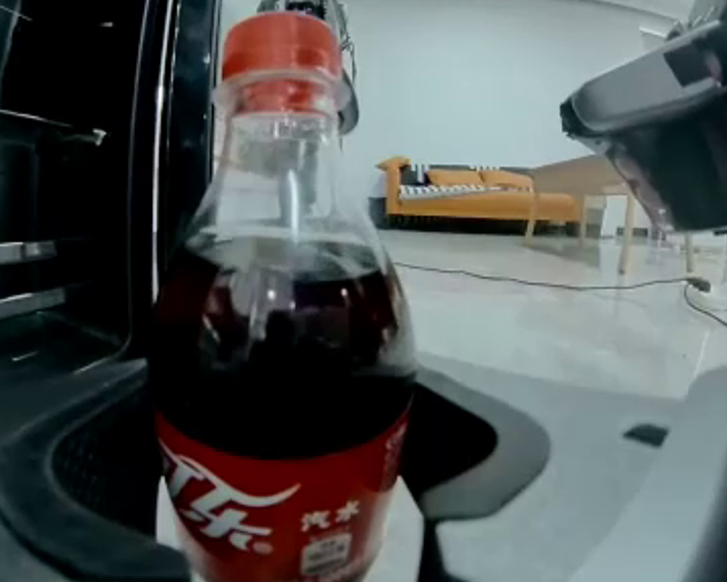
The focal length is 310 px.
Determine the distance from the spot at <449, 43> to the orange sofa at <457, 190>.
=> 1.77 meters
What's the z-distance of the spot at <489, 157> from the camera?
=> 3.01 meters
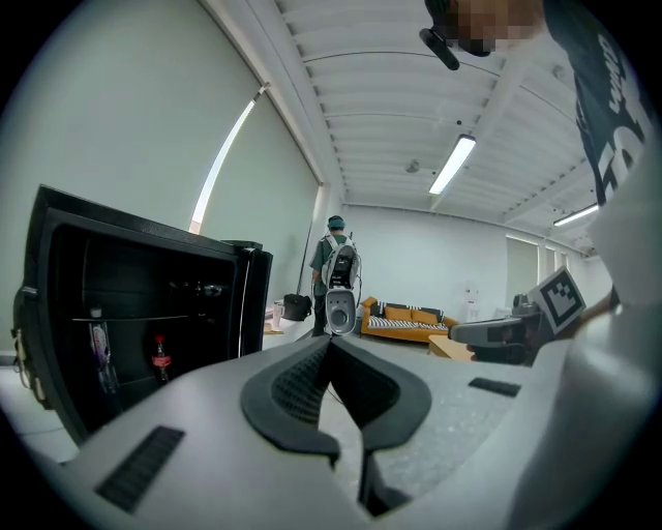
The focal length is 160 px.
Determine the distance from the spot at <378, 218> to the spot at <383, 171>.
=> 1.13 meters
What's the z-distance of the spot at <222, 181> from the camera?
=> 0.88 meters
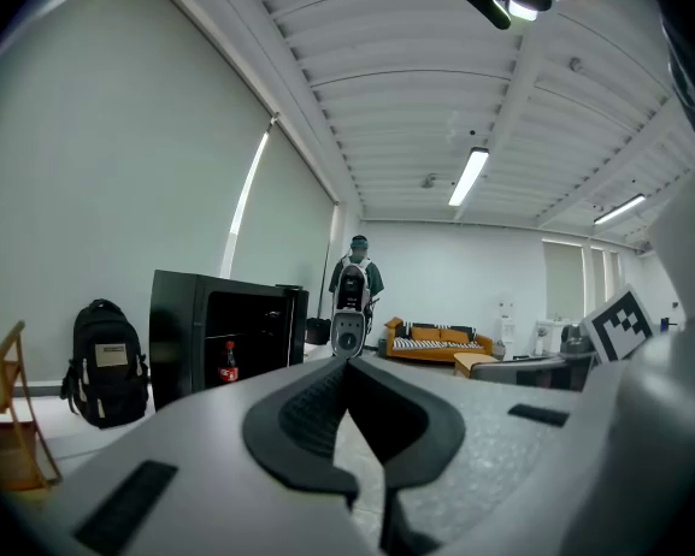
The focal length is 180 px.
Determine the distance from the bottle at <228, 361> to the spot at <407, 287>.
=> 3.37 meters
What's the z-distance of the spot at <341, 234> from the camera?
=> 2.89 meters
